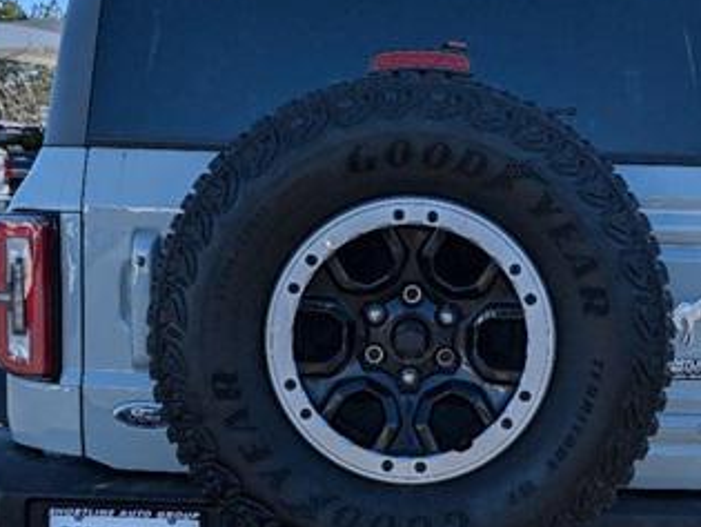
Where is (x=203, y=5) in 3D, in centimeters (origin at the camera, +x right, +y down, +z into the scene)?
(-36, -64, 259)

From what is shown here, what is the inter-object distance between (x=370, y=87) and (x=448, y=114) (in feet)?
0.56

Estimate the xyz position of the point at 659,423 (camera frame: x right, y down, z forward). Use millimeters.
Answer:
(704, 364, 2276)

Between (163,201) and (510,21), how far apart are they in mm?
955

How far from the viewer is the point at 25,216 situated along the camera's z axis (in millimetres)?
2406

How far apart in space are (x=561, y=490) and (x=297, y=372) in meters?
0.57

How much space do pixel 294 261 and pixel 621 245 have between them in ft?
2.10

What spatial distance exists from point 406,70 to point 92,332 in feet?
3.13

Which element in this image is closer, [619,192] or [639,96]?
[619,192]

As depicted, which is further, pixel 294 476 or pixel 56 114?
pixel 56 114

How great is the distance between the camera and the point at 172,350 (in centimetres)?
203

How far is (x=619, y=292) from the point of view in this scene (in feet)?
6.40

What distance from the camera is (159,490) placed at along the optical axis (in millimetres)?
2247

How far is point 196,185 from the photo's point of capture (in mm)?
2076

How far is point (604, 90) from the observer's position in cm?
249

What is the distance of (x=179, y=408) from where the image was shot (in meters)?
2.03

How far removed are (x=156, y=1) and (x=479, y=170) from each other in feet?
3.49

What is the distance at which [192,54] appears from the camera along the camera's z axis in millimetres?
2571

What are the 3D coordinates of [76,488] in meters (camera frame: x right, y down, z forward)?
(-0.61, 0.50, 2.28)

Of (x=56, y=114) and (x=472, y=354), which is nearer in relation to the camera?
(x=472, y=354)

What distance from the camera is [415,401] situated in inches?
80.8
